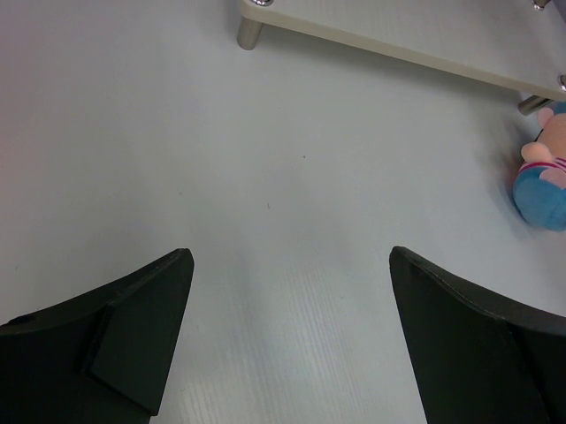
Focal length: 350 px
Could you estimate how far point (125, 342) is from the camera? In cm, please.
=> 9.2 cm
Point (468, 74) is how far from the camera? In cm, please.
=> 44.6 cm
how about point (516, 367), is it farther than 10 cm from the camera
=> No
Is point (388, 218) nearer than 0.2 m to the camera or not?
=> No
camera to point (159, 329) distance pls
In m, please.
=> 0.114 m
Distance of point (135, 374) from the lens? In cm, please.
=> 9.8 cm
